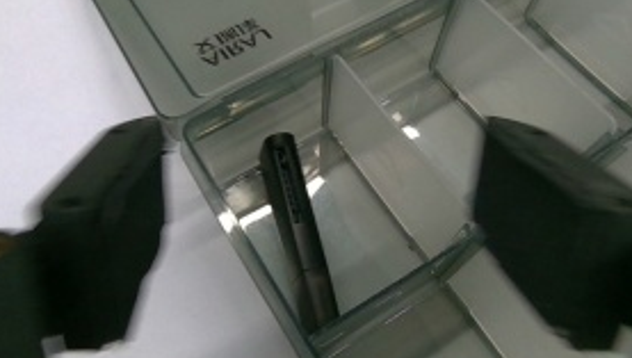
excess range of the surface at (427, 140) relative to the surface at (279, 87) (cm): 2.7
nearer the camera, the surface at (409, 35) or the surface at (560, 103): surface at (560, 103)
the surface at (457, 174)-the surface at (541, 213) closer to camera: surface at (541, 213)
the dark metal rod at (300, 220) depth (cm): 15.0
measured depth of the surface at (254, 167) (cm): 17.0
